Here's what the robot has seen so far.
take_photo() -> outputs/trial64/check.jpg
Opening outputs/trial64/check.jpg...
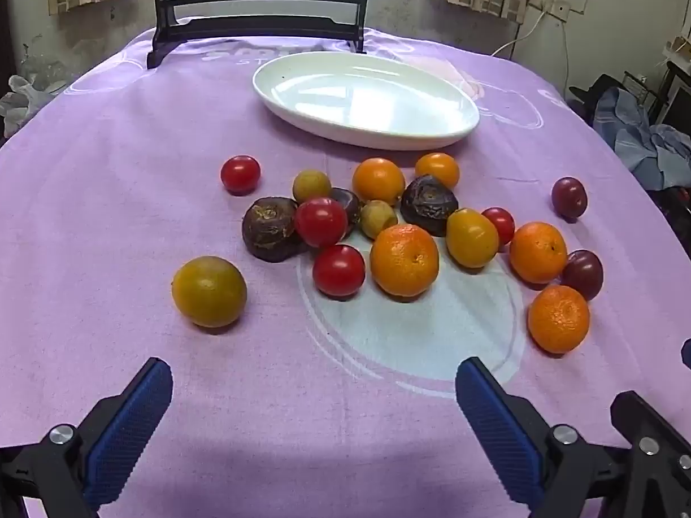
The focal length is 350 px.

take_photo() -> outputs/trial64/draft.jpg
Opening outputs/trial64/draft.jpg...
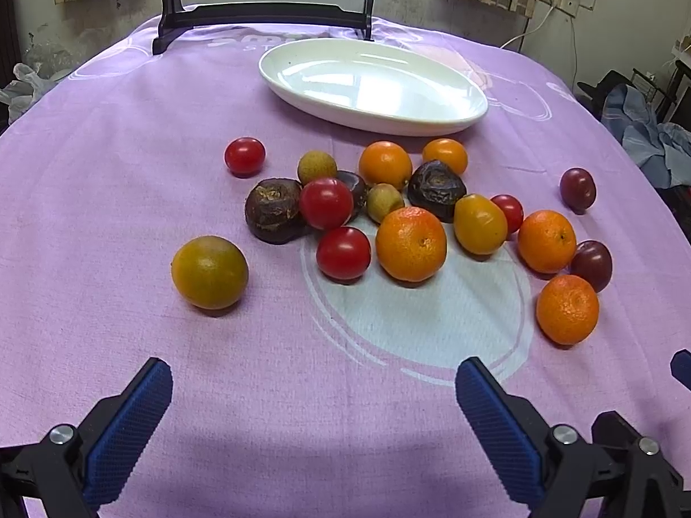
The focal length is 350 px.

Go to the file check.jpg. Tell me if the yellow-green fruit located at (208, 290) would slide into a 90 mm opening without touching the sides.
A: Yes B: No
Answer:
A: Yes
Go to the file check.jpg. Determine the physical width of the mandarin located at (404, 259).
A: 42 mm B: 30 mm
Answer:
A: 42 mm
